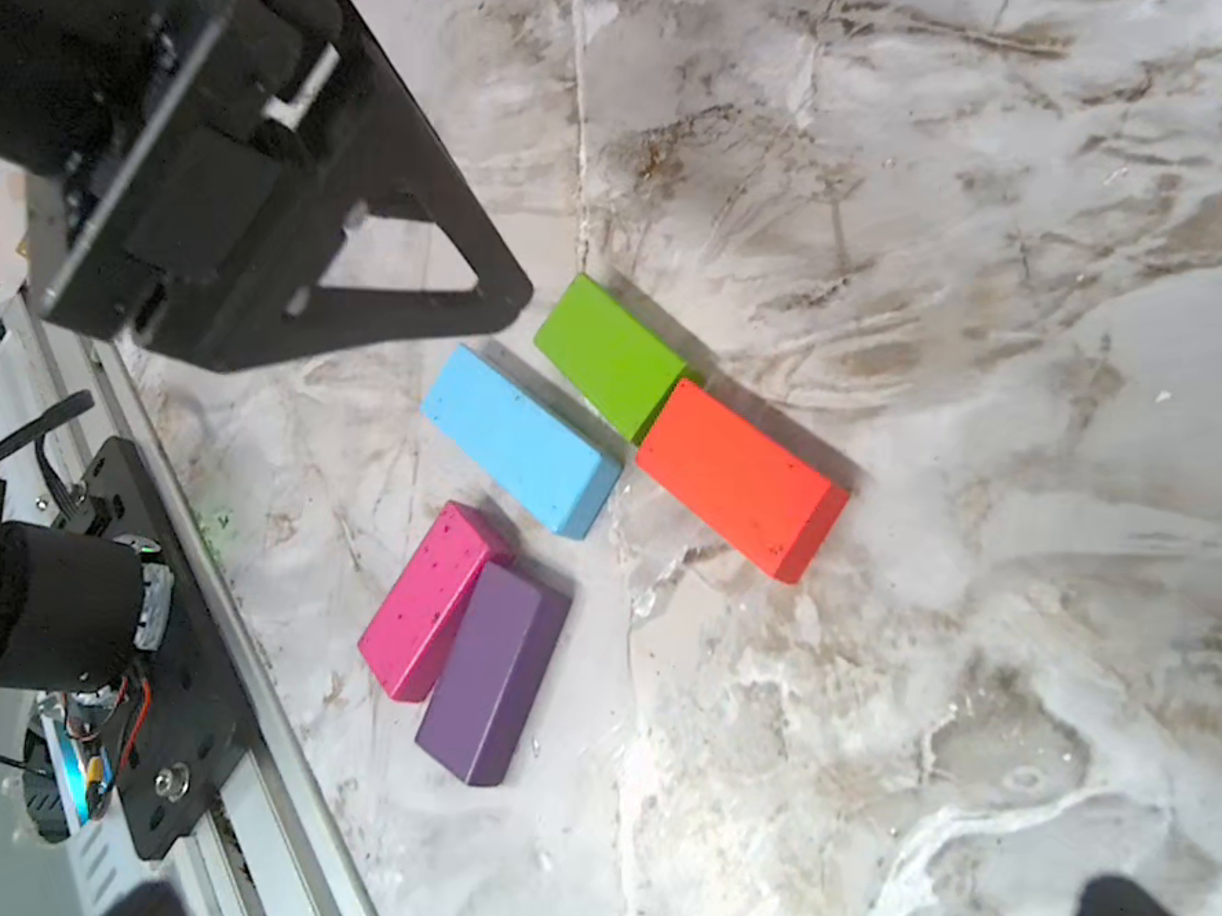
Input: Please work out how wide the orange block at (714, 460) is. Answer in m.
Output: approximately 0.029 metres
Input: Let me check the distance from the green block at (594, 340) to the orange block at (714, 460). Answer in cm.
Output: approximately 6.4 centimetres
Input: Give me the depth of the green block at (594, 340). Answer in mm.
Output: approximately 311 millimetres
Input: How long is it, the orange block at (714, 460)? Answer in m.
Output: approximately 0.062 metres
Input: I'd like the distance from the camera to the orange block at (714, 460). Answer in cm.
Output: approximately 27.1 centimetres
